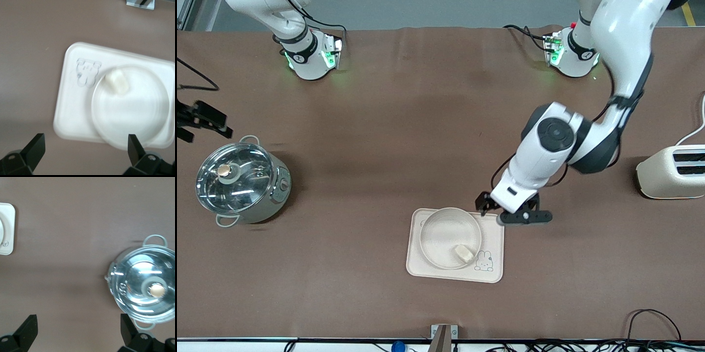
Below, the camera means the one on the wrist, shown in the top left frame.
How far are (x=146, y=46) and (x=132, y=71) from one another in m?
0.083

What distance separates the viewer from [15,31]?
33.2 cm

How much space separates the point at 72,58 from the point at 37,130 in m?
0.185

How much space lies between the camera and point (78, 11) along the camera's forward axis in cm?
35.2

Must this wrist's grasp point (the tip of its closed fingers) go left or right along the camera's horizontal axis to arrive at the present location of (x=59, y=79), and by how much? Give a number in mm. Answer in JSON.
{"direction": "left", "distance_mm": 63}

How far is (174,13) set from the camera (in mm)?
386

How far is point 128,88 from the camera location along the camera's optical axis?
354 mm

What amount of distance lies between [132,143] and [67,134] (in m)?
0.224

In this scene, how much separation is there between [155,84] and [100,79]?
0.159 meters

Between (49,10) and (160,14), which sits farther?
(160,14)

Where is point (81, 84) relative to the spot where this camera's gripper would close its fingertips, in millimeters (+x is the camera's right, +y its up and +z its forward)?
(-14, 72, 176)

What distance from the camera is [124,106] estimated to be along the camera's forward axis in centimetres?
35.0

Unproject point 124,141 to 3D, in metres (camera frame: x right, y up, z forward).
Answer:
(0.091, -0.134, 0.344)

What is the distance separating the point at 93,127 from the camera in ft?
1.109

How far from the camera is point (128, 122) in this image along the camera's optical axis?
349 mm

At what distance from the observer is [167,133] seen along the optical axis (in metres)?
0.360

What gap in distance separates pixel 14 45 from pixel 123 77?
254mm

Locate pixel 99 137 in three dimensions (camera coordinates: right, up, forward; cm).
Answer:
(2.9, -12.1, 33.9)

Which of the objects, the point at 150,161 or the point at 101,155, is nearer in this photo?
the point at 150,161

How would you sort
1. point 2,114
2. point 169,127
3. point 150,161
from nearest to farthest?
point 150,161, point 2,114, point 169,127

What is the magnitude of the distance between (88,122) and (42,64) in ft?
0.568

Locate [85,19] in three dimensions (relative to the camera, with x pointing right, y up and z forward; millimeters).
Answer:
(-6, 170, 353)

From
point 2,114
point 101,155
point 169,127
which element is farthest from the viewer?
point 169,127

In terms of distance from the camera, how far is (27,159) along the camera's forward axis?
0.116 m

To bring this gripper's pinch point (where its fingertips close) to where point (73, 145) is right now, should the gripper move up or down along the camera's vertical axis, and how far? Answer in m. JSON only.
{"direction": "down", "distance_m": 0.072}

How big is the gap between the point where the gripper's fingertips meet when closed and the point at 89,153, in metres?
0.196

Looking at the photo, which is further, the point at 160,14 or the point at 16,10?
the point at 160,14
